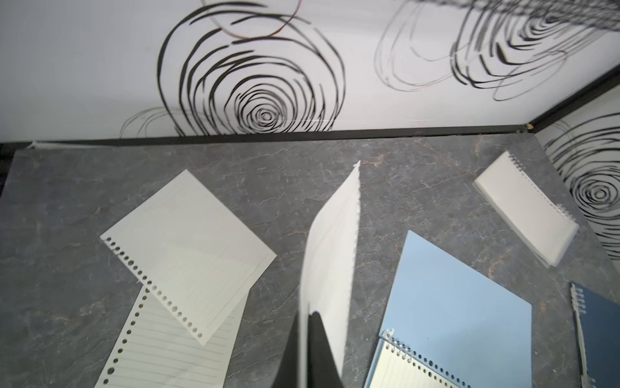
The depth of the lined page at <181, 241> is 32.5 cm.
The light-blue notebook at <455, 332> is at a depth of 35.9 cm.
The longest side of the lined page at <181, 241> is approximately 20.4 cm.
